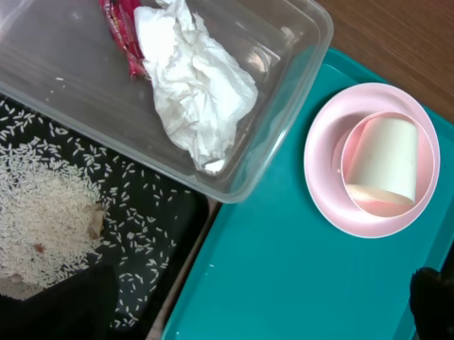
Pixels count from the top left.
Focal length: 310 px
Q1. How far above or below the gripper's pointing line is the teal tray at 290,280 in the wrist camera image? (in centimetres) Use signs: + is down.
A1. +21

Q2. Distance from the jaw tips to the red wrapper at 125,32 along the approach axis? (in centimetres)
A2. 23

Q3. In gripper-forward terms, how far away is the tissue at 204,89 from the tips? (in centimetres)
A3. 23

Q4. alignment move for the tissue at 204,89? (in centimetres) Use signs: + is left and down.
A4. [+6, -1]

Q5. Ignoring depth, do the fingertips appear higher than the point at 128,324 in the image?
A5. yes

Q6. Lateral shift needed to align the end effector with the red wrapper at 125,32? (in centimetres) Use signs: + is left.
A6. +13

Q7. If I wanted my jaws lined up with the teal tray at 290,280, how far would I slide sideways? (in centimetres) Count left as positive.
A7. -3

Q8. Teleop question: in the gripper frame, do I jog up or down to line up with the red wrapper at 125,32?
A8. up

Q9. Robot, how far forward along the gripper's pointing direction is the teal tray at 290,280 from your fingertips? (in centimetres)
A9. 20

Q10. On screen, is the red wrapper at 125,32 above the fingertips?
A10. yes

